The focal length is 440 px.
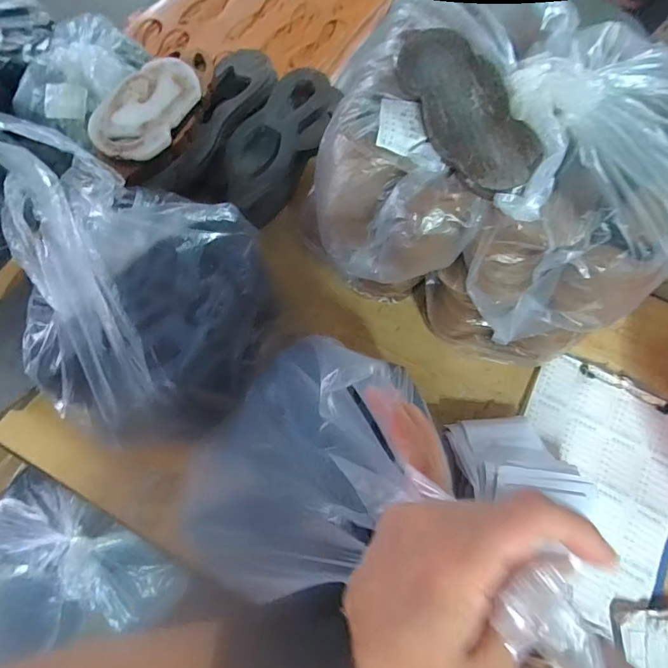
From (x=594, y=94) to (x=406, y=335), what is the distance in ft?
1.10

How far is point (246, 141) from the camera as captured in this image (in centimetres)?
64.4

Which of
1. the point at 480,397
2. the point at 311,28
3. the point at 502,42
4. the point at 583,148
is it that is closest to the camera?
the point at 583,148

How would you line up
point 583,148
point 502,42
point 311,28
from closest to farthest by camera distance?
point 583,148
point 502,42
point 311,28

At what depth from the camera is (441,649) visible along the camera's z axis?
0.516 feet

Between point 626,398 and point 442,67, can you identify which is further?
point 626,398

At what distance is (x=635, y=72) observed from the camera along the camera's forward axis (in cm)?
42.4

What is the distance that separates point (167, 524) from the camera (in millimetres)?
524

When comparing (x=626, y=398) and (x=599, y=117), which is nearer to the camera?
(x=599, y=117)

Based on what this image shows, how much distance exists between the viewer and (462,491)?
47.5 cm

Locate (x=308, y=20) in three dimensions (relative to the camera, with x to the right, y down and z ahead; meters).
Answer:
(-0.079, -0.983, 1.386)

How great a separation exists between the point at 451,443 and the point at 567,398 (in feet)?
0.64

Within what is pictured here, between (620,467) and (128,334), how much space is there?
1.970 ft

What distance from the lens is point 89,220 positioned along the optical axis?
0.42 meters

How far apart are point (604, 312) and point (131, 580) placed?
3.200ft

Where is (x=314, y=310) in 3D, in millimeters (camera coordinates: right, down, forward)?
(-27, -33, 616)

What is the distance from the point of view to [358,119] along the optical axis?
44.2 centimetres

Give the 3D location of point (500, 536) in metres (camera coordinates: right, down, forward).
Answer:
(0.061, 0.074, 0.162)

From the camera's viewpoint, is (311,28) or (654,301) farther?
(311,28)

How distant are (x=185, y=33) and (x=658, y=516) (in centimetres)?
165.6

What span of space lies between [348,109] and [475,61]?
127mm

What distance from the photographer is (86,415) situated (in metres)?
0.46

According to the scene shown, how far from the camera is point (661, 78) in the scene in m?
0.42
